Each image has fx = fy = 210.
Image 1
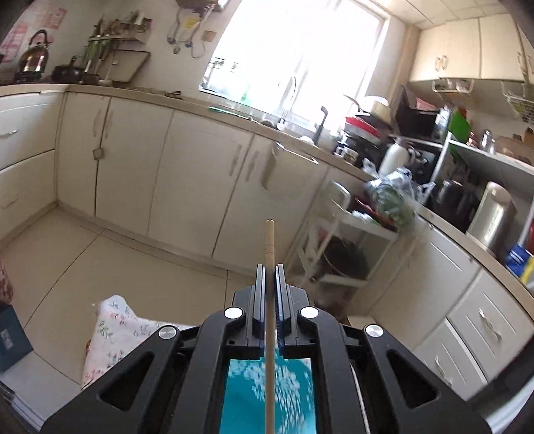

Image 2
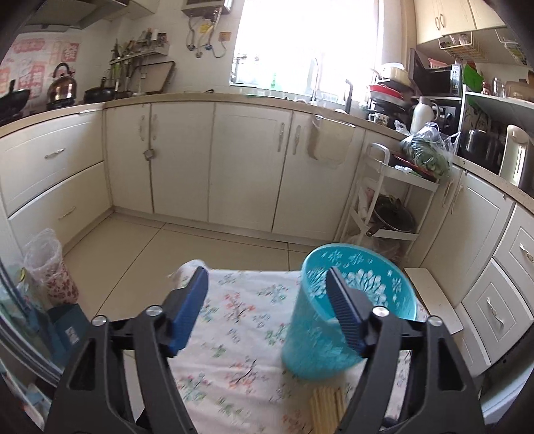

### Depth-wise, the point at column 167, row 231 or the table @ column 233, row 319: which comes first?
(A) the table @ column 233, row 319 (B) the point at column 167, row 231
A

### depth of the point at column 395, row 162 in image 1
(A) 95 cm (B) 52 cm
A

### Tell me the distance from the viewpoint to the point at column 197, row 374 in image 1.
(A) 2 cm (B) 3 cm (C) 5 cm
C

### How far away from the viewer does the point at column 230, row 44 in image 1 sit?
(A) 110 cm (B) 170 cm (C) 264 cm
A

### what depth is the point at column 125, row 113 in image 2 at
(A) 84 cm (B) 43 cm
A

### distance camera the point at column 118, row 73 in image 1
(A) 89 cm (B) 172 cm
A

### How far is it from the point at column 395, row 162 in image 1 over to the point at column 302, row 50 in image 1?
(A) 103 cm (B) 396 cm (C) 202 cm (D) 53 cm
A

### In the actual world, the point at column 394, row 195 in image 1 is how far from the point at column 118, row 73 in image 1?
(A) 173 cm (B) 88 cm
A

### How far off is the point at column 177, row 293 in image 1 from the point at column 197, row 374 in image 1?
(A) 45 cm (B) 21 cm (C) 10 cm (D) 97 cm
D

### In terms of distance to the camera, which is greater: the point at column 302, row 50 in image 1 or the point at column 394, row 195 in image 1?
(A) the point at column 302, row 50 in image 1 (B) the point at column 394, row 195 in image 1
A

